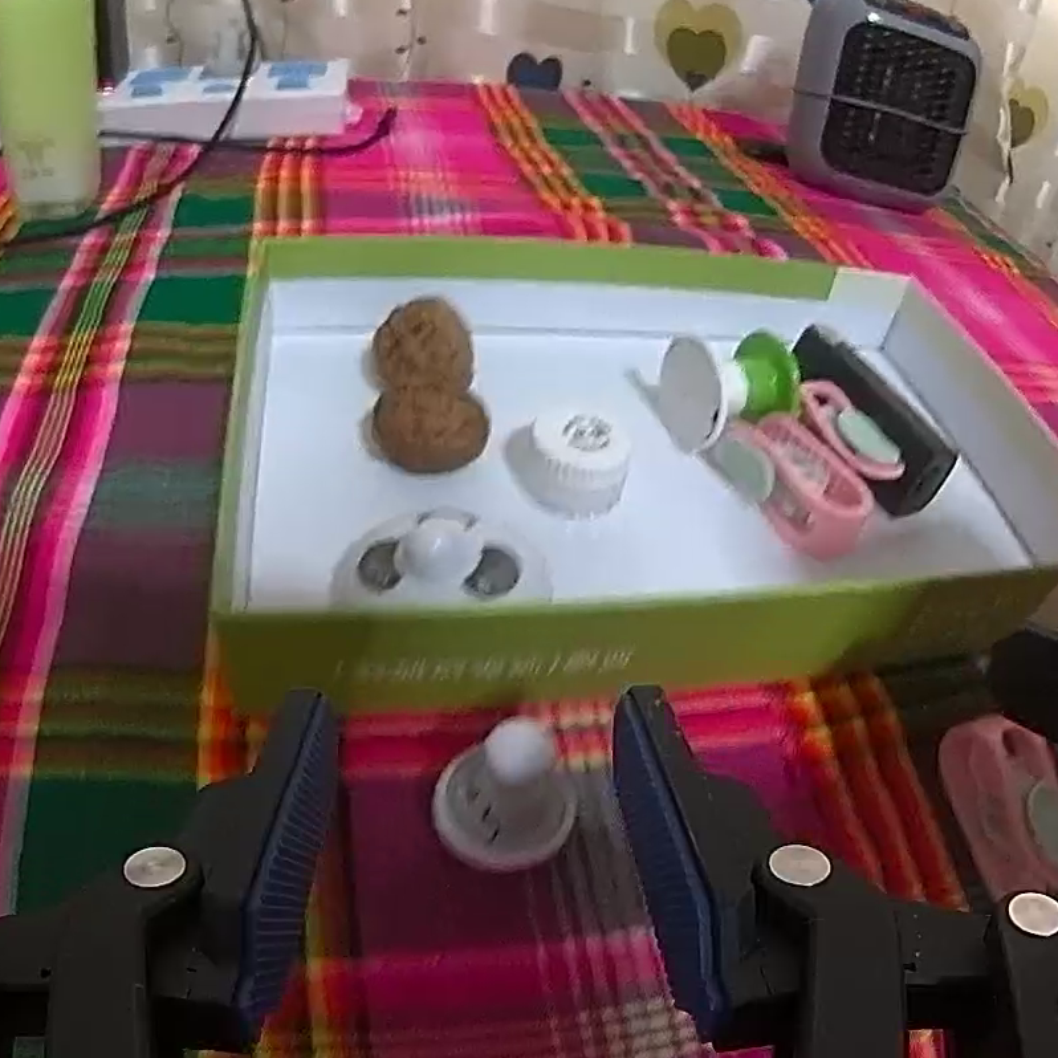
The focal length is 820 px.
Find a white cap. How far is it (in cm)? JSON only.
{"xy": [573, 458], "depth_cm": 19.9}
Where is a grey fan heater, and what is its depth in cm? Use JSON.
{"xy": [888, 69], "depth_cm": 37.7}
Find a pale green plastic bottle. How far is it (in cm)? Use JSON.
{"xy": [43, 39], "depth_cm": 26.0}
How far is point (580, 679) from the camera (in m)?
0.16
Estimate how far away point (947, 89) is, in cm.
37.6
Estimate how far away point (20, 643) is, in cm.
16.4
